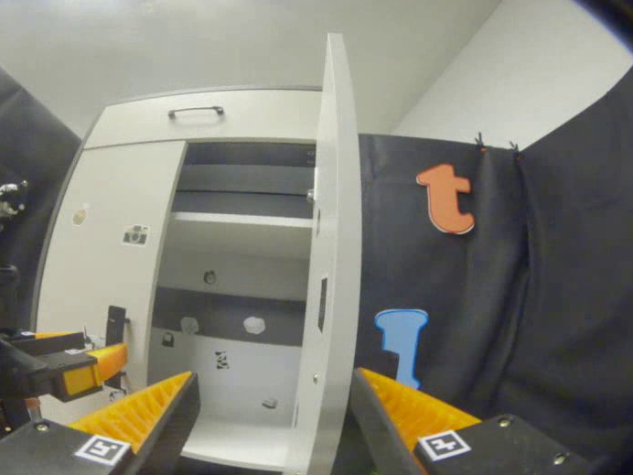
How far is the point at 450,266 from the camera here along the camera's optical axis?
72.6 centimetres

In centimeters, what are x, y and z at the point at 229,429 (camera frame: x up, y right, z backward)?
(-47.2, -17.1, -48.0)

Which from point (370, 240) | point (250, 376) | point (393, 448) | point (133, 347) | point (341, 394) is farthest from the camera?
point (370, 240)

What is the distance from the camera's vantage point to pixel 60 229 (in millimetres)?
369

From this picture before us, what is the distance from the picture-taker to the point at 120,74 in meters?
1.278

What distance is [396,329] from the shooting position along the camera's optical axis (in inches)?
27.07

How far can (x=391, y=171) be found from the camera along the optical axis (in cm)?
85.6

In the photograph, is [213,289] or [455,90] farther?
[455,90]

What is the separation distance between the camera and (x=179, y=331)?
0.624m

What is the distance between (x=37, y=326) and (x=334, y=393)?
52.3cm

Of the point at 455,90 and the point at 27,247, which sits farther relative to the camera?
the point at 455,90

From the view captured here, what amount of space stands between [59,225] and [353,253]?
0.525 m

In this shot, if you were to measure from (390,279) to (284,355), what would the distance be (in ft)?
1.115

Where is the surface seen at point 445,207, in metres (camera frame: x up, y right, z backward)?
(0.101, 0.374, -0.778)

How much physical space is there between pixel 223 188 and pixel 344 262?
1.938 ft

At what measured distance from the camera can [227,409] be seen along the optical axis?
56.8 centimetres

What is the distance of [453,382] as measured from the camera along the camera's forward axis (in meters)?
0.623

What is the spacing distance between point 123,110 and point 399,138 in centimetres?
82.8

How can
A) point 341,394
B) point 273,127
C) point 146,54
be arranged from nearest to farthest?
point 341,394 < point 273,127 < point 146,54

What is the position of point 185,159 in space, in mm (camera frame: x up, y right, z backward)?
(175, -247, -502)

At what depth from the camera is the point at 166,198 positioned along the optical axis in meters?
0.397

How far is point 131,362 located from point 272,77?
1.853 meters

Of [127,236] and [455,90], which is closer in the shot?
[127,236]
